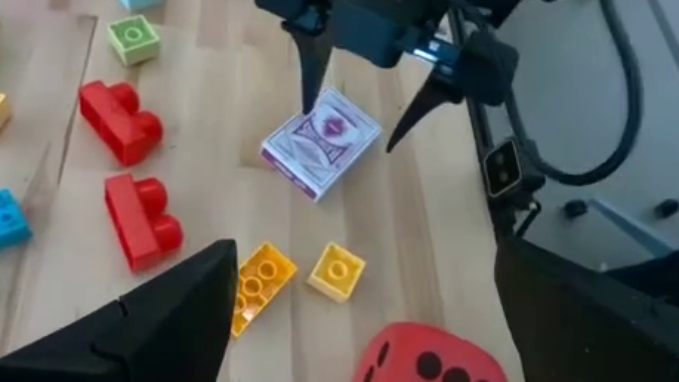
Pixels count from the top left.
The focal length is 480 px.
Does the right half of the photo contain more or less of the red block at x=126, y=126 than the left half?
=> less
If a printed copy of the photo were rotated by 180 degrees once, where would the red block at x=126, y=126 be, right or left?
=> right
